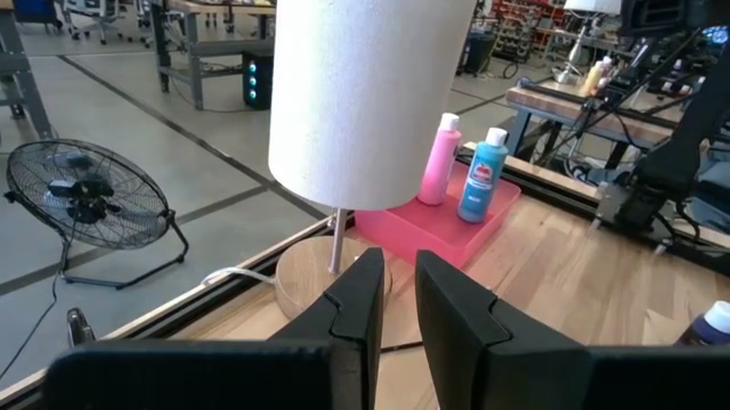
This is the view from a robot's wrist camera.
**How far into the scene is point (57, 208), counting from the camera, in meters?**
1.457 meters.

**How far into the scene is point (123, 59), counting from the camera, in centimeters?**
461.7 centimeters.

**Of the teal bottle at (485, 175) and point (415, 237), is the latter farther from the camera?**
Nope.

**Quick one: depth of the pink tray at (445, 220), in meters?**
0.648 meters.

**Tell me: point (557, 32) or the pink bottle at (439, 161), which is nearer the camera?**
The pink bottle at (439, 161).

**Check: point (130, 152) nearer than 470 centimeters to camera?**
Yep.

